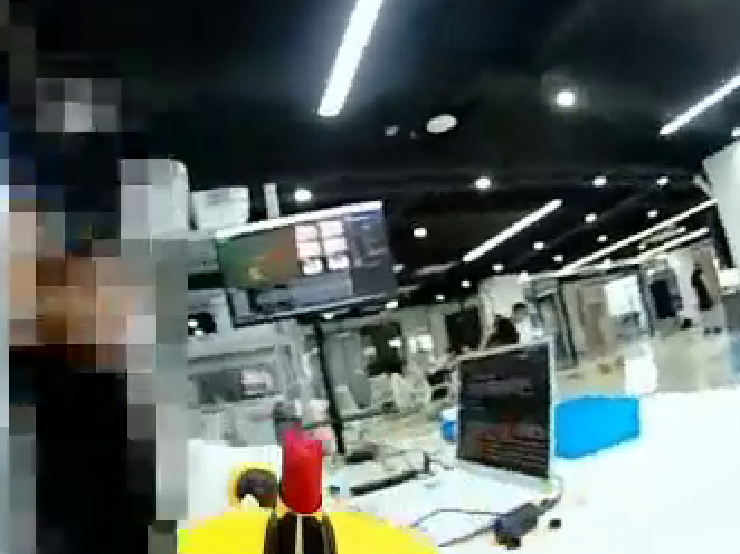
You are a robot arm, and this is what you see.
How far back from the lens is the spot at pixel (x=255, y=307)? -> 1.21 m.
So how far away from us is the spot at pixel (x=233, y=273) in this picture? -> 1.21 m.
In three-dimensional space, how far apart are the spot at pixel (x=255, y=307) and the spot at pixel (x=327, y=255)? -> 0.23 m.
How far does the spot at pixel (x=262, y=293) sit from the spot at pixel (x=271, y=311)? -> 0.05 m.
I'd like the distance from the camera to the spot at pixel (x=262, y=293). -> 1.22 m.
